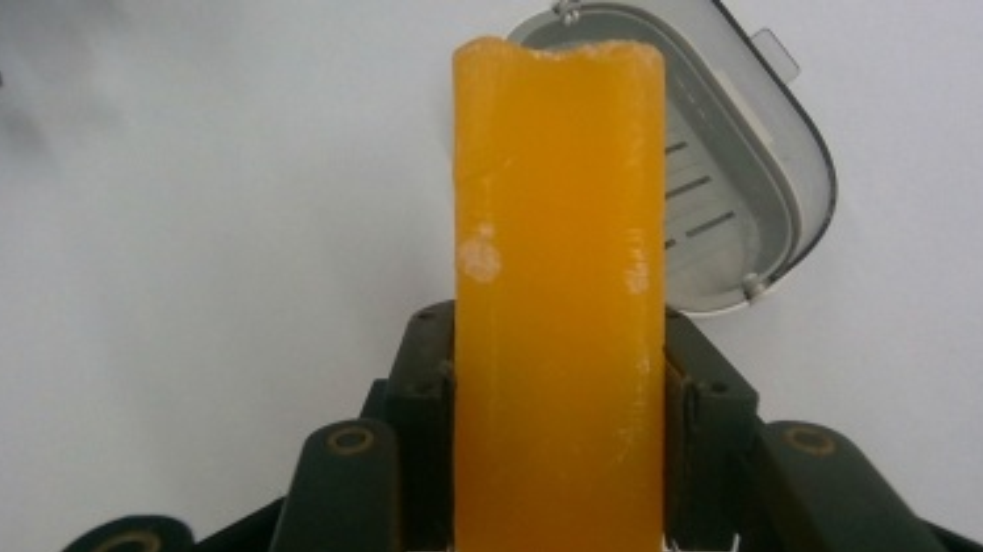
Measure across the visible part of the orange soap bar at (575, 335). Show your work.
Physical span ≈ 3.0 cm
Edge pixels: (456, 335), (663, 335)
Span in pixels = 663 − 456 = 207 px
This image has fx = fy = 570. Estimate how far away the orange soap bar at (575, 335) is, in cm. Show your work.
Depth = focal length × physical span ÷ span in pixels = 570 × 3.0 ÷ 207 = 8.3 cm
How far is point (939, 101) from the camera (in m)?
0.255
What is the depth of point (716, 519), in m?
0.077
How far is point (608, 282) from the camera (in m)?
0.080
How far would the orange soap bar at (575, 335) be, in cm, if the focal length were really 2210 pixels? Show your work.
Depth = focal length × physical span ÷ span in pixels = 2210 × 3.0 ÷ 207 = 32.0 cm
